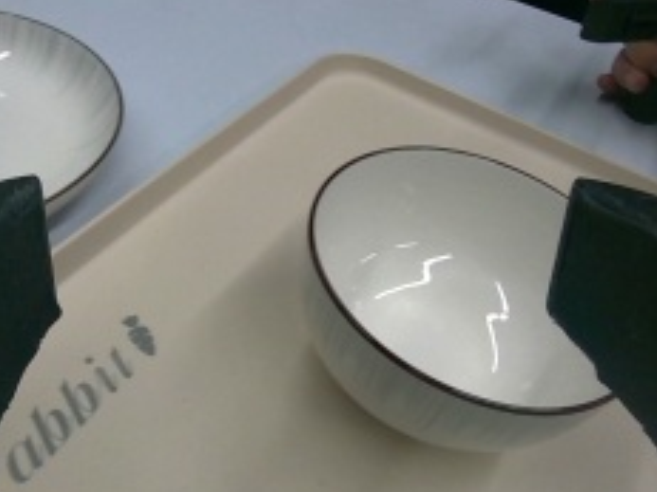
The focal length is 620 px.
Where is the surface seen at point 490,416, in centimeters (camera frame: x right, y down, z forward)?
(4.4, 4.7, 17.6)

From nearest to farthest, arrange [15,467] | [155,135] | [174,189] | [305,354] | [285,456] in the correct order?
[15,467] < [285,456] < [305,354] < [174,189] < [155,135]

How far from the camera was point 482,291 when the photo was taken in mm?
248

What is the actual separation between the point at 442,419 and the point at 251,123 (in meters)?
0.206

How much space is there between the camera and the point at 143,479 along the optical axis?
0.196 m

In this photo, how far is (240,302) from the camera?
0.837 ft

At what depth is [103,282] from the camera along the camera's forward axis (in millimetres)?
245

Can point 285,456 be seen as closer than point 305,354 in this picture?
Yes

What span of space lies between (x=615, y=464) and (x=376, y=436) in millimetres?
91

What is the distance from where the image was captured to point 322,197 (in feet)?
0.719

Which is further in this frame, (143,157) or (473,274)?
(143,157)

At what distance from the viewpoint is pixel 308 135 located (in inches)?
13.73

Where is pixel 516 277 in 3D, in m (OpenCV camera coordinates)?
(0.071, 0.012, 0.247)

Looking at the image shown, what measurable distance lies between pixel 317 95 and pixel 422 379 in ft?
0.812

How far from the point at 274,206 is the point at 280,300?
59 mm

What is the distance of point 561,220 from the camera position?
0.242 metres

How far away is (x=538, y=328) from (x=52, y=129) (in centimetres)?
24.2

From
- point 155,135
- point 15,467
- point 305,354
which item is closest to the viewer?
point 15,467

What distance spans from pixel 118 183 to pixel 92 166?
0.043m

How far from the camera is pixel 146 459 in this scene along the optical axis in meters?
0.200

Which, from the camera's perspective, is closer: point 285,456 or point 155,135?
point 285,456

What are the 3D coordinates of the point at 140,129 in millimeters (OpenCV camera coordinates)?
(-101, -63, 323)

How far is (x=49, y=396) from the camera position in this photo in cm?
20.7
